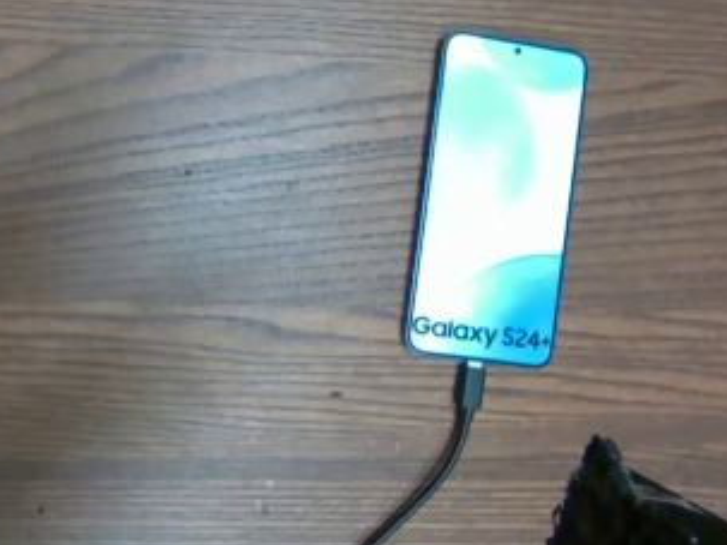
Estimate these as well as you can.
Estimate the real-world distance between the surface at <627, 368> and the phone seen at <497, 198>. Straight line: 11.4 centimetres.
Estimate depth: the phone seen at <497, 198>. Around 40.1 centimetres.
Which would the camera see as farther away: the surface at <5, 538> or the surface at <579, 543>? Probably the surface at <5, 538>.
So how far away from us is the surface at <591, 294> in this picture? I'd say 42.8 centimetres.
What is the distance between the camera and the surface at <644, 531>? 9.1 centimetres or so.
